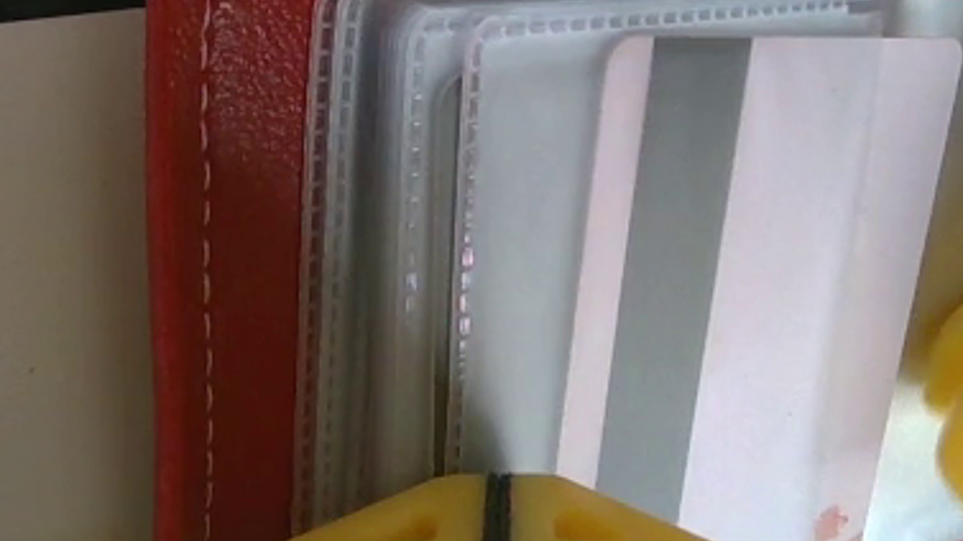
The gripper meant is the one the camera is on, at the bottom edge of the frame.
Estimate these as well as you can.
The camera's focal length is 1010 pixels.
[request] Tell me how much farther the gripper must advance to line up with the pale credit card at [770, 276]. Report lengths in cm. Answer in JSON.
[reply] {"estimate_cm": 2.6}
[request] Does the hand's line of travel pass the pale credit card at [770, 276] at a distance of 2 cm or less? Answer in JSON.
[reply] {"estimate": false}
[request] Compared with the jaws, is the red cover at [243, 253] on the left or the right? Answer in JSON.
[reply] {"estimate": "left"}
